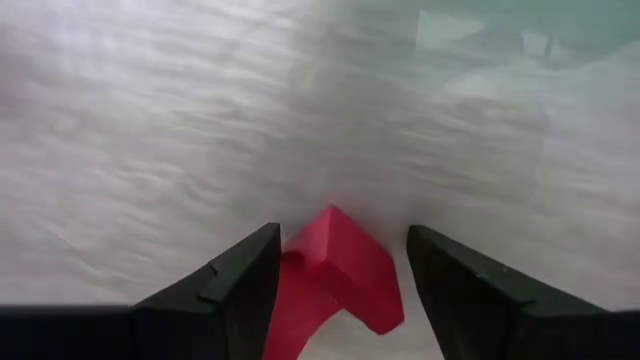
(1) Point to a red block, then give the depth in cm.
Solution: 335,270, 9 centimeters
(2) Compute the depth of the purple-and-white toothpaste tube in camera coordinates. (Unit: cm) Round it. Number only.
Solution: not in view
